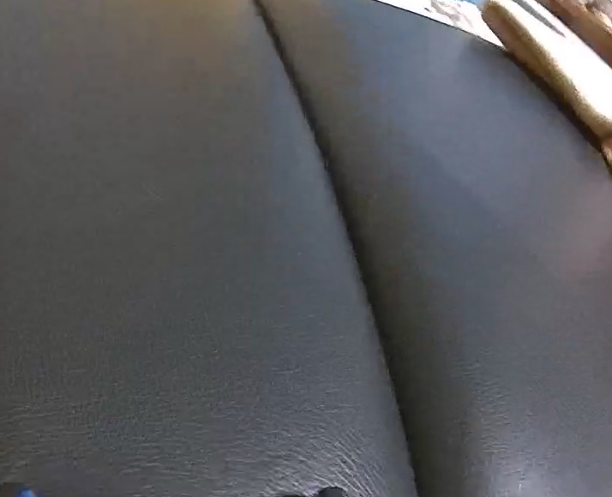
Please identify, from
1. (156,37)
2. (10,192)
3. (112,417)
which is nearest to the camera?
(112,417)

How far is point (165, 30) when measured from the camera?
0.297 meters

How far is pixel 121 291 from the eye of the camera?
0.546 feet

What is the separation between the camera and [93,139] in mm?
214

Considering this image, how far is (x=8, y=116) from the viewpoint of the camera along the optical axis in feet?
0.690

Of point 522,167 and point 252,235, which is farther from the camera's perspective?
point 522,167

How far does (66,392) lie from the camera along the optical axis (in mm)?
137

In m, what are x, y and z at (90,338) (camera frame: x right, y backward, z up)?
(-0.066, -0.152, -0.027)

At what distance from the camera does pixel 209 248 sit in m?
0.191

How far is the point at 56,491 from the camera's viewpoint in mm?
117

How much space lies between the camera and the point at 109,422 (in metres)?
0.135

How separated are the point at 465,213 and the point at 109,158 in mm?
167

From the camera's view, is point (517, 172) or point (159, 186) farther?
point (517, 172)

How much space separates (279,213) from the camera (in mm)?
215

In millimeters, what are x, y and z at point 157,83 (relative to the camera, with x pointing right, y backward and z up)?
(-71, -255, 86)

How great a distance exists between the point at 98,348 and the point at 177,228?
0.193ft

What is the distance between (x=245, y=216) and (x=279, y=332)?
0.178 ft

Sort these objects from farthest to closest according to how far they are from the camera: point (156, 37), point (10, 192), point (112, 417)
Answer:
point (156, 37)
point (10, 192)
point (112, 417)

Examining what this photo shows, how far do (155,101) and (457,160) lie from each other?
0.162 m

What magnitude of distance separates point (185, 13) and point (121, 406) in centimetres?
27.2

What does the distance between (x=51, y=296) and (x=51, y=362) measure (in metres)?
0.025

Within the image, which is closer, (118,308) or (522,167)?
(118,308)

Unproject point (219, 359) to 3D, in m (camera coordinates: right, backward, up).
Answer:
(-0.027, -0.161, -0.035)
